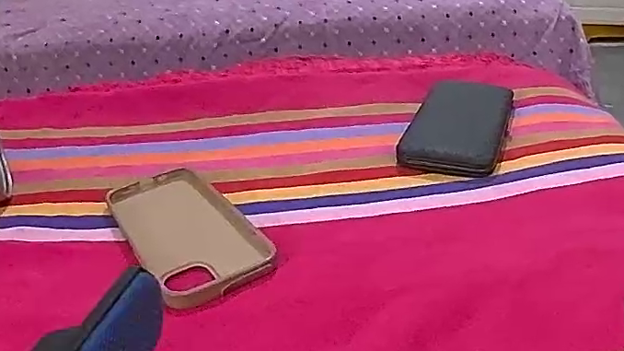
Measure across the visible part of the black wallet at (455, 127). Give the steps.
True span ≈ 7.8 cm
Edges: (412, 120), (504, 135)
Apparent span = sqrt((504 - 412)^2 + (135 - 120)^2) = 93 px
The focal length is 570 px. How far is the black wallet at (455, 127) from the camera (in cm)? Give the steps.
Distance from the camera = focal length * true span / apparent span = 570 * 7.8 / 93 = 47.8 cm
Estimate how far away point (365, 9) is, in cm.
115.7
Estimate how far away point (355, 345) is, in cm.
26.5
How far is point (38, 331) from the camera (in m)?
0.25
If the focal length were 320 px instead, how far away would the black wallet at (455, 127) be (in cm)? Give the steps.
Distance from the camera = focal length * true span / apparent span = 320 * 7.8 / 93 = 26.8 cm
